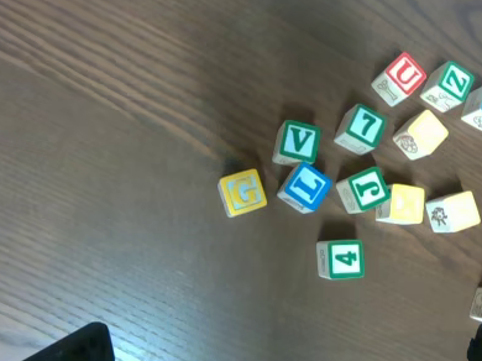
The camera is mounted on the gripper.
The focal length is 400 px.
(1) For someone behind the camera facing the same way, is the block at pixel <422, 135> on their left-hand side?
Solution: no
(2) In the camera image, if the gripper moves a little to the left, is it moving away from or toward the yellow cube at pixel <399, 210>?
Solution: away from
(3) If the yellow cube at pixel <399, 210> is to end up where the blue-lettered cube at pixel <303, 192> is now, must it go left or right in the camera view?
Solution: left
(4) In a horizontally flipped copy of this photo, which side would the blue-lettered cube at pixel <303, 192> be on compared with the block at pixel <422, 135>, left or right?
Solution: right
